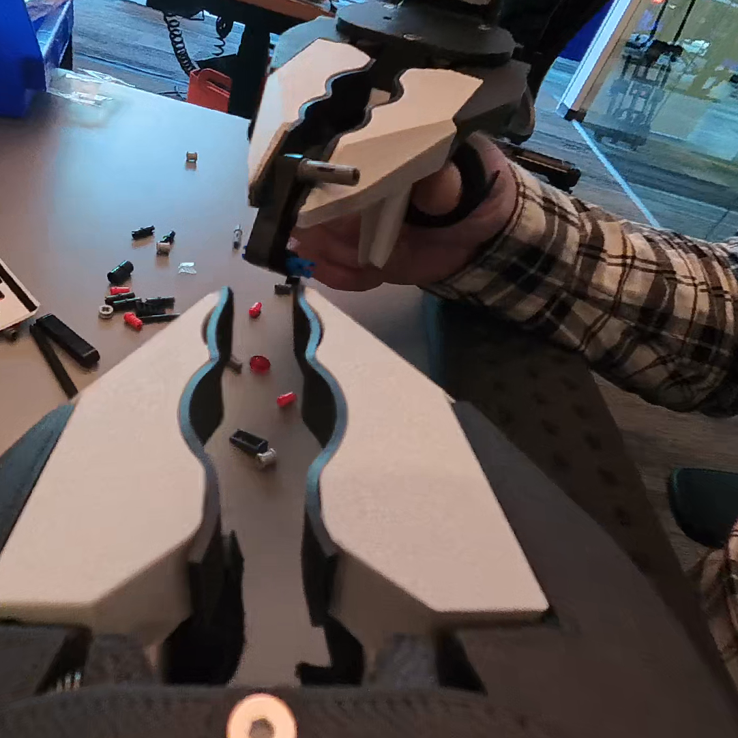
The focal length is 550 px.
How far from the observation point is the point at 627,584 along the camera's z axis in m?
0.074

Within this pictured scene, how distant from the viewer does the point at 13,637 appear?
55mm

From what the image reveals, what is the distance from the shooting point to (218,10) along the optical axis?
1370 mm

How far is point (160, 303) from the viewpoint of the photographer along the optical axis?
0.287 meters

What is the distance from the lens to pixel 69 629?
0.188 ft

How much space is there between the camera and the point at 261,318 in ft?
1.032

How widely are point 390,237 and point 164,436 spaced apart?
5.37 inches

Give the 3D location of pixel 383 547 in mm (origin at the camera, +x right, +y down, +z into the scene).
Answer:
(1, 22, 72)

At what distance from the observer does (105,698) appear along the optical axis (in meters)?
0.049

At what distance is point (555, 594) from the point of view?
0.071 metres

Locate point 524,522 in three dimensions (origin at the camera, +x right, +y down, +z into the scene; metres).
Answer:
(0.019, 0.020, 0.079)

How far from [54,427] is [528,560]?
0.234 ft

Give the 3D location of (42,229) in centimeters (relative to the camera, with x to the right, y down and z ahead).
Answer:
(-20.3, -8.7, 30.4)

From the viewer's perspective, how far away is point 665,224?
301.3 centimetres
